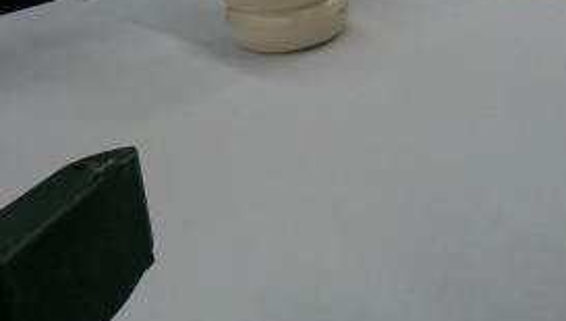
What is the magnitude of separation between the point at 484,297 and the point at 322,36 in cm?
25.1

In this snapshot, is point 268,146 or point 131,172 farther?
point 268,146

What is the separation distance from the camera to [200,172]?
0.795 feet

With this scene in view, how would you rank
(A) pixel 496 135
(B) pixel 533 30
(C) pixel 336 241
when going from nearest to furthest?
(C) pixel 336 241
(A) pixel 496 135
(B) pixel 533 30

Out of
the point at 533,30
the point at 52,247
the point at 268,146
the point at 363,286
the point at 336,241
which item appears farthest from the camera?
the point at 533,30

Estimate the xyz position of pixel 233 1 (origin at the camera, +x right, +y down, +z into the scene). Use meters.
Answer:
(-0.036, -0.120, 0.348)

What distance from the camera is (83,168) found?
8.1cm

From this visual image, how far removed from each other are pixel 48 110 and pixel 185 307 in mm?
231

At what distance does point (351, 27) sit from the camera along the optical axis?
15.10 inches

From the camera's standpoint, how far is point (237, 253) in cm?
18.9

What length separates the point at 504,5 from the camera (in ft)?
1.206

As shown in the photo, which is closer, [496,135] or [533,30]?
[496,135]

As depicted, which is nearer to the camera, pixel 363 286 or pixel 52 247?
pixel 52 247

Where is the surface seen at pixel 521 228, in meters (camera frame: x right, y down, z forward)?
(0.094, 0.027, 0.167)

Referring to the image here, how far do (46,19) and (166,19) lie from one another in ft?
0.538

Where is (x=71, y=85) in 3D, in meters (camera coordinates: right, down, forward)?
(-0.163, -0.058, 0.374)

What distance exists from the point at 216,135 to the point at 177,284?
0.361 feet

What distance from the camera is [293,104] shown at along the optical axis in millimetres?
286

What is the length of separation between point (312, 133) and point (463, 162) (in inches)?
3.36

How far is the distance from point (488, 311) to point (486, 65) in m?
0.194

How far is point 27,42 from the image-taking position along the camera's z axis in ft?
1.604

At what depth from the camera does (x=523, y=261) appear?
6.05 inches

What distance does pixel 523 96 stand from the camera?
0.245 metres
